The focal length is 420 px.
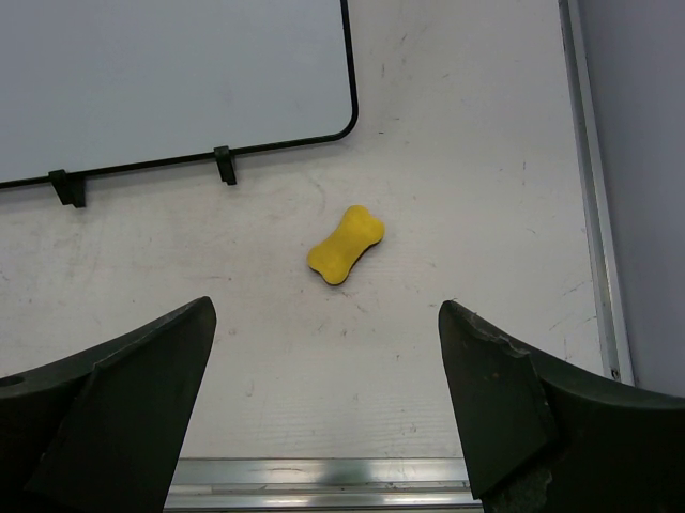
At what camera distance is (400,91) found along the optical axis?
423 mm

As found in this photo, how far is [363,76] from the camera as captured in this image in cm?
42.6

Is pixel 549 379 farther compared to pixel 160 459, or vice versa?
pixel 160 459

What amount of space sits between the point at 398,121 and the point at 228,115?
6.46 inches

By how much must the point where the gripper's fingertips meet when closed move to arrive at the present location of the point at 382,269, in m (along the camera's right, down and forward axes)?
(0.043, -0.010, 0.239)

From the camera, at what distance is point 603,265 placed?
1.292 ft

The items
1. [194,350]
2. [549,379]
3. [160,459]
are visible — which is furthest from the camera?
[194,350]

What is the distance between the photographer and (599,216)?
0.404 m

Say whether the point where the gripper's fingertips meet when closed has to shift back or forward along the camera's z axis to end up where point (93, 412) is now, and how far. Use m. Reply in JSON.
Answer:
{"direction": "back", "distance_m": 0.069}

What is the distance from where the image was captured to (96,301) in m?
0.384

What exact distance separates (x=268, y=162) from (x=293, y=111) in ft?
0.185

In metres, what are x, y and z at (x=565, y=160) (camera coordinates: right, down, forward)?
(0.219, -0.100, 0.409)

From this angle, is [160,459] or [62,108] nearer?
[160,459]

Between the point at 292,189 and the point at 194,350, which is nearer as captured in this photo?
the point at 194,350

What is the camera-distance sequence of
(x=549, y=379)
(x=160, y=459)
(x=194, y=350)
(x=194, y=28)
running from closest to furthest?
(x=549, y=379) < (x=160, y=459) < (x=194, y=350) < (x=194, y=28)

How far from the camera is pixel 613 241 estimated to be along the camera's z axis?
40.0 cm

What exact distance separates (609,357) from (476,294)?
0.433 ft

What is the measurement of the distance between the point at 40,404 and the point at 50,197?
1.376ft

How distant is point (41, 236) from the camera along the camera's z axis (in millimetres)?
396

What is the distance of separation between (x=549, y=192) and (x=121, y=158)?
0.403 metres

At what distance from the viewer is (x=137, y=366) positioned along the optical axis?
3.82 inches

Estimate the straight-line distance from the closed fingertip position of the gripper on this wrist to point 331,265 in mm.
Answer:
222

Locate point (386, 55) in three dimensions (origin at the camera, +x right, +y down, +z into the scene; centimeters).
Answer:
(4.5, -21.5, 43.0)

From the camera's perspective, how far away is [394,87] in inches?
16.69

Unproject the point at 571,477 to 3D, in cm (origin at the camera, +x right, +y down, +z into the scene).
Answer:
(3.6, 3.4, 6.6)

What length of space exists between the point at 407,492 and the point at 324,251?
0.217m

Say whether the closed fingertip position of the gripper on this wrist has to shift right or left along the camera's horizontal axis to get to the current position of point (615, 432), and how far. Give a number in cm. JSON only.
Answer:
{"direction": "right", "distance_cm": 4.2}
